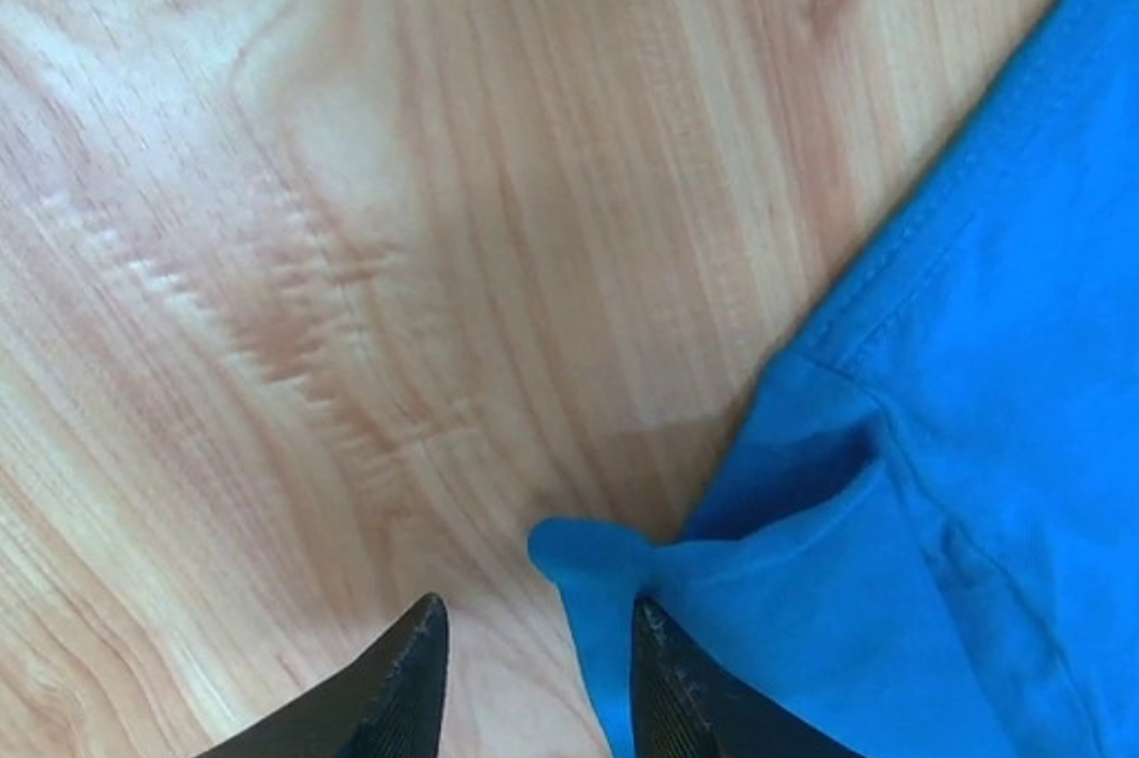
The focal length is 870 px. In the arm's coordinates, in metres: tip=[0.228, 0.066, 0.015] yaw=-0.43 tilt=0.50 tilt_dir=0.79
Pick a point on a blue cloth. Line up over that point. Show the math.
Blue cloth: pixel (958, 546)
Going straight down, the gripper lands at: (528, 606)
Offset right in the picture ~ 0.078 m
Offset up in the picture ~ 0.009 m
Picture right, in the arm's axes = (cos(yaw), sin(yaw)) = (cos(-0.43), sin(-0.43)) = (0.909, -0.417)
Picture up, in the arm's axes = (-sin(yaw), cos(yaw)) = (0.417, 0.909)
Move = offset right * picture right + offset up * picture up = 0.078 * (0.909, -0.417) + 0.009 * (0.417, 0.909) = (0.075, -0.024) m
Target = tip + move = (0.228, 0.066) + (0.075, -0.024) = (0.303, 0.042) m
Length of the move = sqrt(0.075**2 + (-0.024)**2) = 0.079 m
Lined up already (within 0.02 m)? 0.079 >= 0.02, so no
